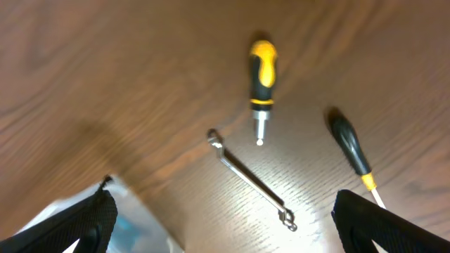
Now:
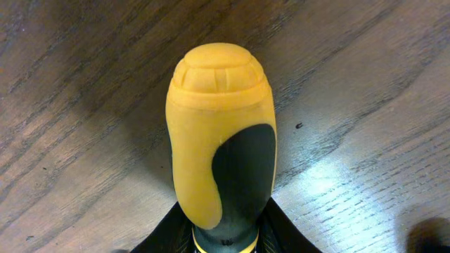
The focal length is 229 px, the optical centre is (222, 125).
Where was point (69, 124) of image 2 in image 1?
[205, 72]
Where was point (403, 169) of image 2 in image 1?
[311, 83]
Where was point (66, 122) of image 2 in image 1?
[204, 72]
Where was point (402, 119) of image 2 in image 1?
[304, 65]
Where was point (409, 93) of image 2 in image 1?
[303, 56]
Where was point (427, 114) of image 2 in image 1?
[311, 62]
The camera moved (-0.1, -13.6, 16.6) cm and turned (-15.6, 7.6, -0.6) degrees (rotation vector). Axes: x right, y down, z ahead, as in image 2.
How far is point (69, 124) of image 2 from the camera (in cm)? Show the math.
In image 1: (205, 72)
Lens distortion: small
Without the rotation = (205, 72) rotated by (15.6, -7.6, 0.6) degrees = (171, -2)
Disparity in y = -2 - 124 = -126 px
Pixels from centre = -2 - 125 = -127 px
Depth = (focal length * move down - pixels from centre * move ahead) / disparity = (229 * (-13.6) - (-127) * 16.6) / (-126) = (-3114.4 - (-2108.2)) / (-126) = -1006.2 / (-126) = 8.0 cm
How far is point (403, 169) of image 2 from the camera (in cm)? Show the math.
In image 1: (311, 83)
Lens distortion: small
Without the rotation = (311, 83) rotated by (15.6, -7.6, 0.6) degrees = (285, 18)
Disparity in y = 18 - 169 = -151 px
Pixels from centre = 18 - 125 = -107 px
Depth = (focal length * move down - pixels from centre * move ahead) / disparity = (229 * (-13.6) - (-107) * 16.6) / (-151) = (-3114.4 - (-1776.2)) / (-151) = -1338.2 / (-151) = 8.9 cm
